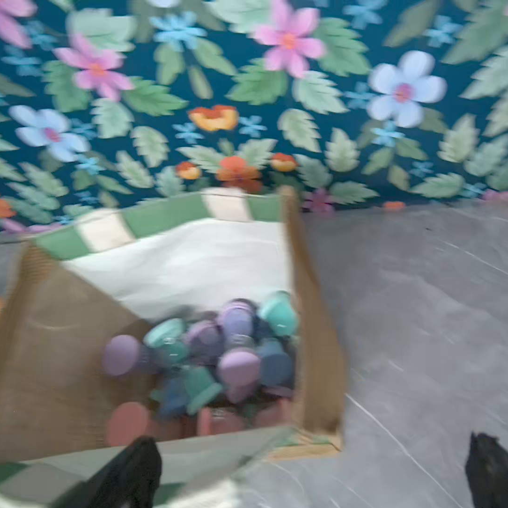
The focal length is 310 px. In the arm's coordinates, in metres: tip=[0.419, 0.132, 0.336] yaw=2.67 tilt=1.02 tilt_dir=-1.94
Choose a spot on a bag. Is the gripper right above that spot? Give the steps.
Bag: at (211, 246)
Where the gripper would land: (348, 477)
Error right in the image: about -0.119 m
Error up in the image: about 0.183 m
Image right, in the arm's axes = (cos(yaw), sin(yaw)) = (cos(2.67), sin(2.67)) = (-0.891, 0.454)
Image up, in the arm's axes = (-sin(yaw), cos(yaw)) = (-0.454, -0.891)
Move = error right * image right + error up * image up = -0.119 * (-0.891, 0.454) + 0.183 * (-0.454, -0.891) = (0.023, -0.217) m
Goal = tip + move = (0.419, 0.132) + (0.023, -0.217) = (0.442, -0.085) m
Distance to move = sqrt(0.023^2 + (-0.217)^2) = 0.218 m
Lined up (within 0.02 m)? 0.218 >= 0.02, so no
